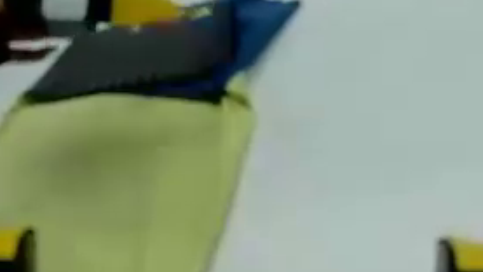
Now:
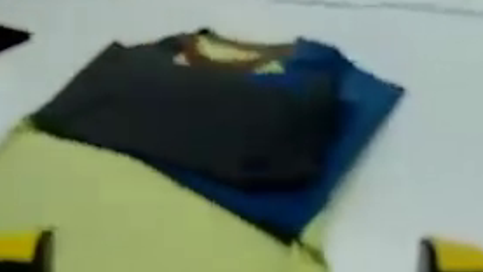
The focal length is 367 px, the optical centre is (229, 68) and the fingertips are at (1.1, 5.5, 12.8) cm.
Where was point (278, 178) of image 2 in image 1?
[207, 66]
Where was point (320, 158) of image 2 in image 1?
[235, 49]
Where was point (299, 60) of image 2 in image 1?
[218, 3]
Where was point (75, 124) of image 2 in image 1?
[61, 87]
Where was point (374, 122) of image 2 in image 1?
[274, 24]
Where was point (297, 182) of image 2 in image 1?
[219, 63]
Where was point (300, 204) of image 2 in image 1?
[224, 75]
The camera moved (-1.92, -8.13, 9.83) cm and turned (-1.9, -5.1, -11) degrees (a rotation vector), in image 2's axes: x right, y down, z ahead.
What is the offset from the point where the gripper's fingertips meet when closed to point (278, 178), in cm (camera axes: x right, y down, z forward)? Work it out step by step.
In image 1: (207, 66)
Lens distortion: small
With the camera's turn undone = (207, 66) rotated by (1.9, 5.1, 11) degrees = (241, 53)
Shift in y = 53 − 178 = -125 px
Pixels from centre = 53 − 68 = -15 px
Depth = (focal length × move down − pixels from centre × move ahead) / shift = (367 × (-8.13) − (-15) × 9.83) / (-125) = (-2983.71 − (-147.45)) / (-125) = -2836.26 / (-125) = 22.7 cm
Right of the camera ≈ 3.1 cm
Down from the camera ≈ 7.0 cm
From the fingertips = (right, down, depth) − fingertips = (3.1, 7.0, 22.7) − (1.1, 5.5, 12.8) = (2.0, 1.5, 9.9) cm
Would the fingertips close on that exact spot? no
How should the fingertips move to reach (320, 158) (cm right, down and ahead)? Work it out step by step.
In image 1: (235, 49)
Lens distortion: small
With the camera's turn undone = (235, 49) rotated by (1.9, 5.1, 11) degrees = (272, 41)
Shift in y = 41 − 158 = -117 px
Pixels from centre = 41 − 68 = -27 px
Depth = (focal length × move down − pixels from centre × move ahead) / shift = (367 × (-8.13) − (-27) × 9.83) / (-117) = (-2983.71 − (-265.41)) / (-117) = -2718.3 / (-117) = 23.2 cm
Right of the camera ≈ 6.0 cm
Down from the camera ≈ 5.9 cm
From the fingertips = (right, down, depth) − fingertips = (6.0, 5.9, 23.2) − (1.1, 5.5, 12.8) = (4.9, 0.4, 10.4) cm
Would the fingertips close on that exact spot? no
